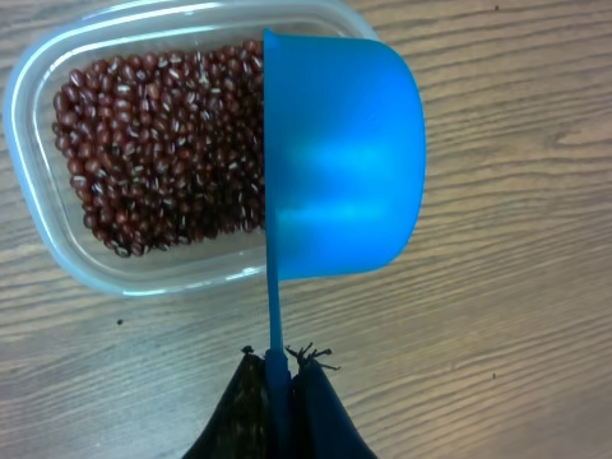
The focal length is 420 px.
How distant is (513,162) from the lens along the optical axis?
1.001 ft

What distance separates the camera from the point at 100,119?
17.9 centimetres

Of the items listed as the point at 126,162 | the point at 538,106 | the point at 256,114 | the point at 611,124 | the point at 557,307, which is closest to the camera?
the point at 126,162

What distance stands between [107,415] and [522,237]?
324 millimetres

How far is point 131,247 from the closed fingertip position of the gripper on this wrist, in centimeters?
13.2

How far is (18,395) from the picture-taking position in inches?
9.69

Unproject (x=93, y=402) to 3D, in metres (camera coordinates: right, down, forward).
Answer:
(-0.137, 0.112, 0.261)

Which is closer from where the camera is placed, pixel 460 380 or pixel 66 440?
pixel 66 440

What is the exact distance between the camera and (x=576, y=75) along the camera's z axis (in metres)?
0.303

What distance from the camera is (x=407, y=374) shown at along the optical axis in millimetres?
327

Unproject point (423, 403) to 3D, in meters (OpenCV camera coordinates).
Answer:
(0.096, 0.142, 0.339)

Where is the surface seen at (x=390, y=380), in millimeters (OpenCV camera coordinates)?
(66, 117, 323)

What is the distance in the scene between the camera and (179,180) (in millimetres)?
205

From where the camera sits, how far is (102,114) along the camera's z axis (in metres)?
0.179

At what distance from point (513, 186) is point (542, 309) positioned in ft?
0.375

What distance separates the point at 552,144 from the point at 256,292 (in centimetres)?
24.3

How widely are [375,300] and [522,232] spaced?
0.421 ft

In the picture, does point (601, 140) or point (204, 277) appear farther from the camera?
point (601, 140)

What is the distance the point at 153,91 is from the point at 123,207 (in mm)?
56

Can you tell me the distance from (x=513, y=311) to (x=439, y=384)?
3.33 inches

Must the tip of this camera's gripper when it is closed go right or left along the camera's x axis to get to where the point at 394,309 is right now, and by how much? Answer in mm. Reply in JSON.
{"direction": "right", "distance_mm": 69}

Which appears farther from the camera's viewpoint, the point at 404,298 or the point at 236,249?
the point at 404,298

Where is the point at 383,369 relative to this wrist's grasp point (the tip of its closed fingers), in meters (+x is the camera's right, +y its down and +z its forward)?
(0.062, 0.072, 0.224)

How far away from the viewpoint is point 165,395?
0.274 metres

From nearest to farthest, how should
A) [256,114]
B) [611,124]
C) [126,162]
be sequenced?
1. [126,162]
2. [256,114]
3. [611,124]

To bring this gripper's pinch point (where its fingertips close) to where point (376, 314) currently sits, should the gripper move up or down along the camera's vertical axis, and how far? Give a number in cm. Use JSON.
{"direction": "down", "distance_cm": 2.8}

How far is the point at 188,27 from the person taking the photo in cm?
16.5
